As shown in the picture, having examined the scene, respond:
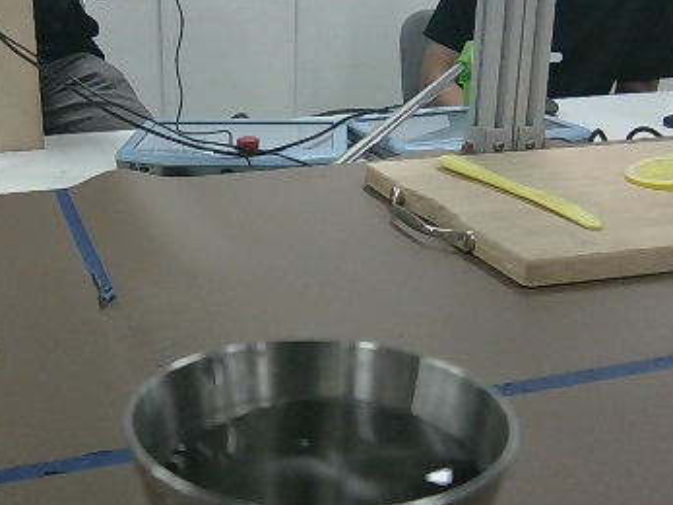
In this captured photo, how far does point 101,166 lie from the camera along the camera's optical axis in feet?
3.894

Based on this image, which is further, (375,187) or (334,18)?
(334,18)

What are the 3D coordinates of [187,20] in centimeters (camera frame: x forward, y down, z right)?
(259.6, -67.9, -43.5)

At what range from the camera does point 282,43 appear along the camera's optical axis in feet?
8.980

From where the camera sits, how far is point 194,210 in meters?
0.662

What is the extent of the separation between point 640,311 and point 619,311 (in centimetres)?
1.1

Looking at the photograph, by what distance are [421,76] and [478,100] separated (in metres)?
1.297

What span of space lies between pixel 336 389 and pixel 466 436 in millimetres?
21

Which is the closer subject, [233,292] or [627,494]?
[627,494]

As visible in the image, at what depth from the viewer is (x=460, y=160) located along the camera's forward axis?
2.339 ft

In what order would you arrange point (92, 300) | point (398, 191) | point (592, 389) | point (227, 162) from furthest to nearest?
1. point (227, 162)
2. point (398, 191)
3. point (92, 300)
4. point (592, 389)

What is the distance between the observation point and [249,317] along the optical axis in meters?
0.483

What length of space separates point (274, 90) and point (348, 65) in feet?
0.830

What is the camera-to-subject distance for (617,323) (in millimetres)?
491

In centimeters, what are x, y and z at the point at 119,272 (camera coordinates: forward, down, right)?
(53.9, 1.3, -13.2)

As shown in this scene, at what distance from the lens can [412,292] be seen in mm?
522

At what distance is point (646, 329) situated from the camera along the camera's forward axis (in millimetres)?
487

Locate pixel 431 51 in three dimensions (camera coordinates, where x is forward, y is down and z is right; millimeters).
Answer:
(2029, -446, 209)

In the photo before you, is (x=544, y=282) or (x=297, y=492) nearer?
(x=297, y=492)

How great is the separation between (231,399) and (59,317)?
0.362 metres

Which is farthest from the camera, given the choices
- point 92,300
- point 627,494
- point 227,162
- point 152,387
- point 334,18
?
point 334,18

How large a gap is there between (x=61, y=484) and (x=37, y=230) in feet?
1.032

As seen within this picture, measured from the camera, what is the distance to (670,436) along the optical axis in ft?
1.270
